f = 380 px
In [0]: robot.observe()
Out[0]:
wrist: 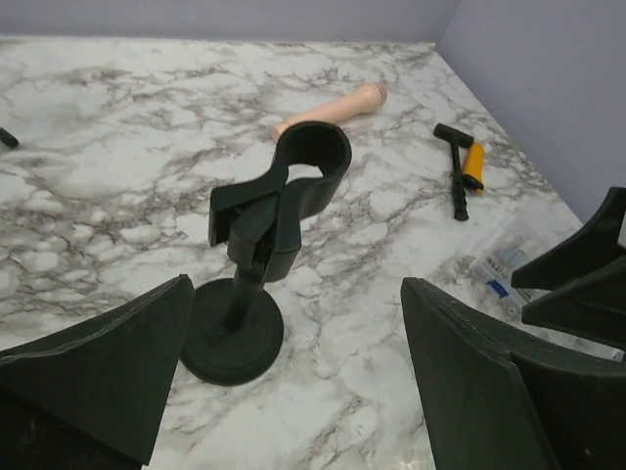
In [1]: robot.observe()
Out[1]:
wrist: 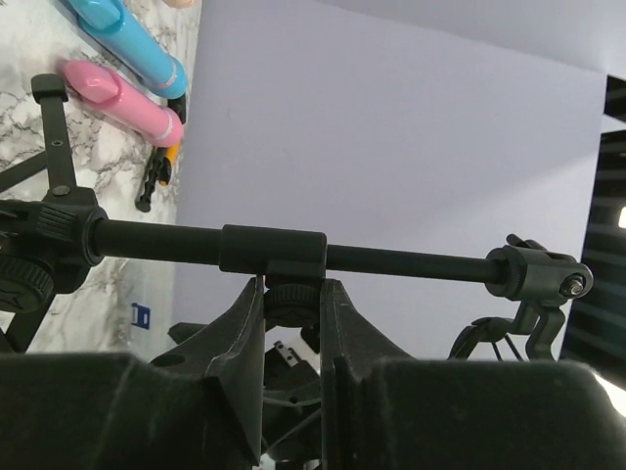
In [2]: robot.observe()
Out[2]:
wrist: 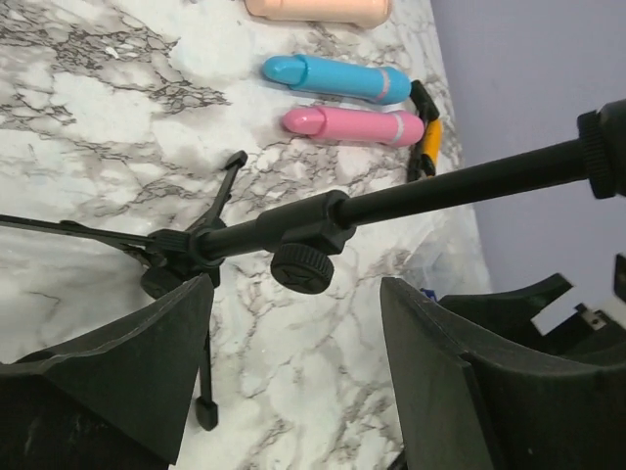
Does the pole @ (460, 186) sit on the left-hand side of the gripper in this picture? no
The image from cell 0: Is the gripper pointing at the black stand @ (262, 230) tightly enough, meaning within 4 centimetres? yes
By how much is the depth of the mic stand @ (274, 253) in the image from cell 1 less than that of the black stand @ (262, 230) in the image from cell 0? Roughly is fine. 4 centimetres
